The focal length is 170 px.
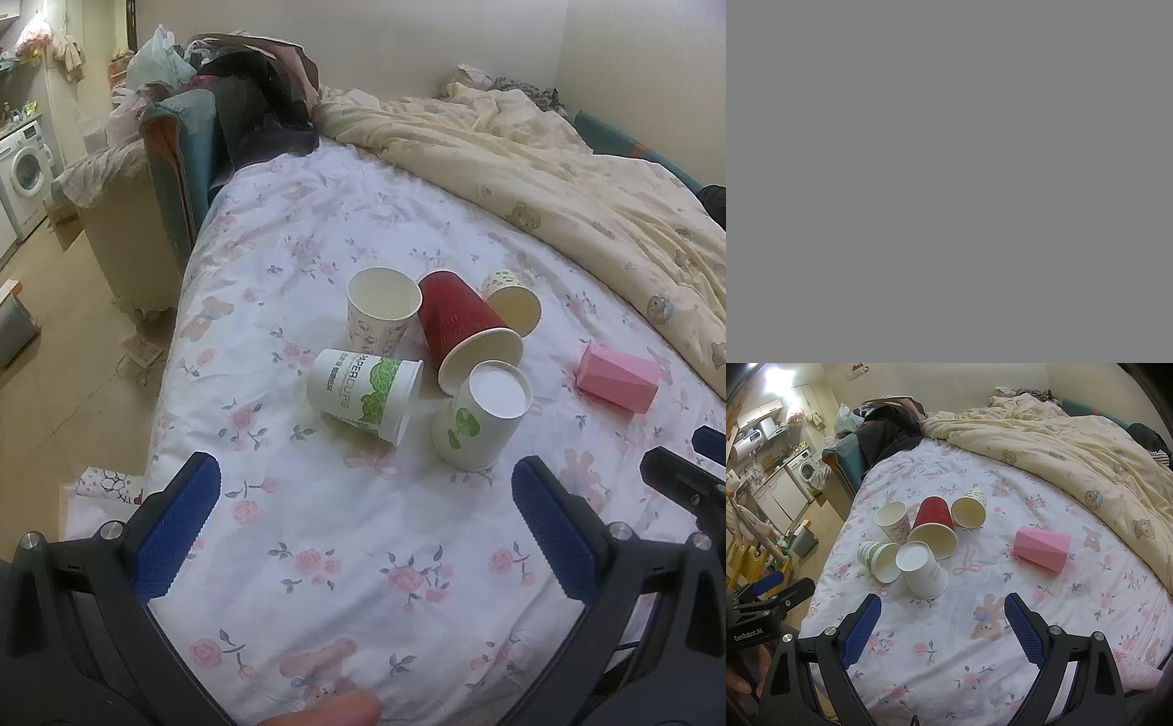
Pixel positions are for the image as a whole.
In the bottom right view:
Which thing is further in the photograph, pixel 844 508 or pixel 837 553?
pixel 844 508

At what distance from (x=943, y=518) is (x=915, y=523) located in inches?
1.86

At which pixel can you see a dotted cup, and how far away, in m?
(970, 508), 0.324 m

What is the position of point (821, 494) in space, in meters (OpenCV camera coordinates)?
(-0.824, -0.370, 0.914)

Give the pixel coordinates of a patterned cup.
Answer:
(894, 521)

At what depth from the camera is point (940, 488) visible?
0.477 m

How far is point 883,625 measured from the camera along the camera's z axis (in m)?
0.257

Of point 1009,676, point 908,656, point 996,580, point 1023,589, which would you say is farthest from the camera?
point 996,580

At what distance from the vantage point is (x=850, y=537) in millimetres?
398

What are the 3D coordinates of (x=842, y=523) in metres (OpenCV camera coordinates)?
(-0.901, -0.235, 1.363)

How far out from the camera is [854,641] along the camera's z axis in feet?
0.234

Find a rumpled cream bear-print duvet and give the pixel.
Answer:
(1075, 447)

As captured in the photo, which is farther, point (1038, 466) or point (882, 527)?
point (1038, 466)

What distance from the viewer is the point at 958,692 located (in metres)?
0.164

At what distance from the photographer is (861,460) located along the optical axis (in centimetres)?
59.2

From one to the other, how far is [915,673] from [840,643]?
0.184 meters

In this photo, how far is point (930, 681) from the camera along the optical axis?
0.182 meters

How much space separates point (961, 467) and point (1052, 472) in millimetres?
294

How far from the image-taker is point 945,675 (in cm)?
18.4

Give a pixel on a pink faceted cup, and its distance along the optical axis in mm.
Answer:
[1042, 546], 238 mm

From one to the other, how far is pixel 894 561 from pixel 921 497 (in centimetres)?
22.3

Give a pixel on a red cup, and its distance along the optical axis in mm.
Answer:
(934, 530), 281 mm
